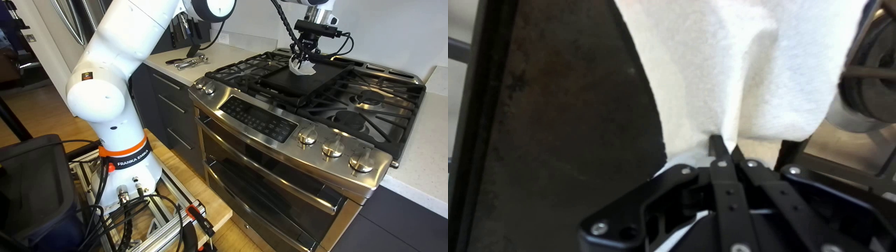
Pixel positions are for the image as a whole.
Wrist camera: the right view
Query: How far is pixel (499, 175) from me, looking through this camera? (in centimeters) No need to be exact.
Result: Around 17 centimeters.
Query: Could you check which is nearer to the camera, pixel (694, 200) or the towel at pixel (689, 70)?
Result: Pixel (694, 200).
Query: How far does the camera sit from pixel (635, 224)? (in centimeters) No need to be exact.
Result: Around 9 centimeters.
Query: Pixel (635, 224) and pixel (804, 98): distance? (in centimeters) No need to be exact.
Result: Around 12 centimeters.
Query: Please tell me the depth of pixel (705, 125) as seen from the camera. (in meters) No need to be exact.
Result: Around 0.16 meters.
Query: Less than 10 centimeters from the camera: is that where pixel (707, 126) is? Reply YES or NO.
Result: NO.
